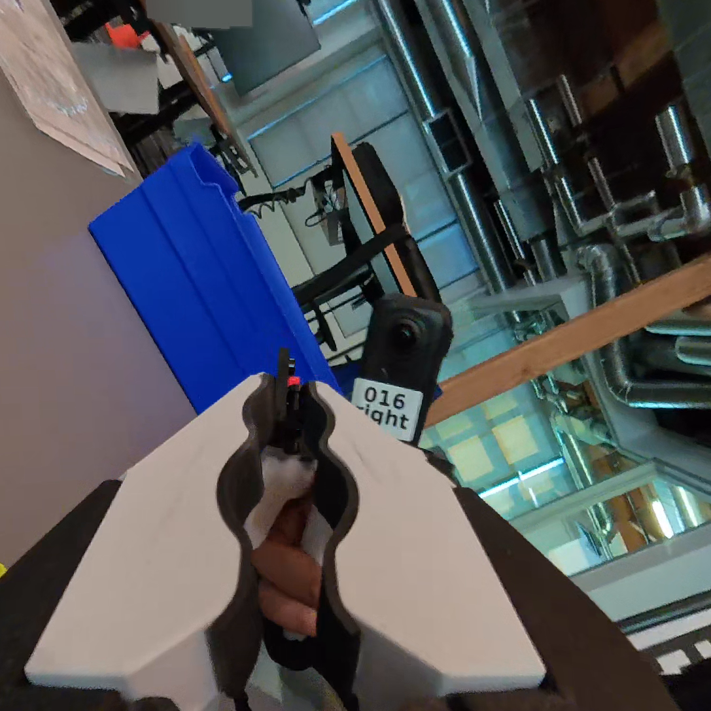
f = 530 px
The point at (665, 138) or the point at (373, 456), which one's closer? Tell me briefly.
It's the point at (373, 456).
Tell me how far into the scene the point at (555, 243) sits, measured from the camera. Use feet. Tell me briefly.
About 17.9 feet from the camera.
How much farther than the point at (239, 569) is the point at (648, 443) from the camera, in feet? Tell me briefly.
Roughly 13.6 feet farther from the camera.
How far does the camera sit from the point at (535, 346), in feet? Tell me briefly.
It's roughly 9.8 feet from the lens.
